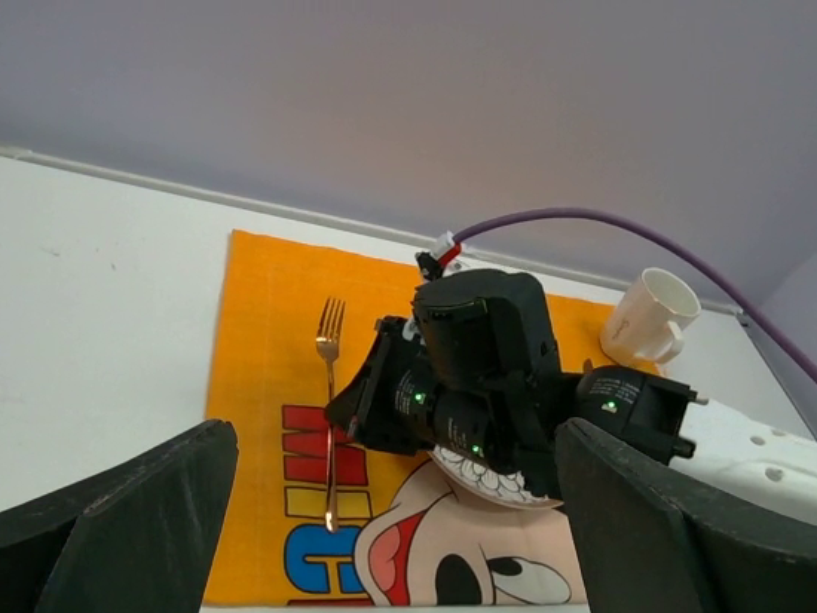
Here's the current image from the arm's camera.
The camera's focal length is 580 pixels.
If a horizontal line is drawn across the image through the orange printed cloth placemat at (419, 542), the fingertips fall above it.
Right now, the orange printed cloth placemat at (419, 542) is 36 centimetres from the gripper tips.
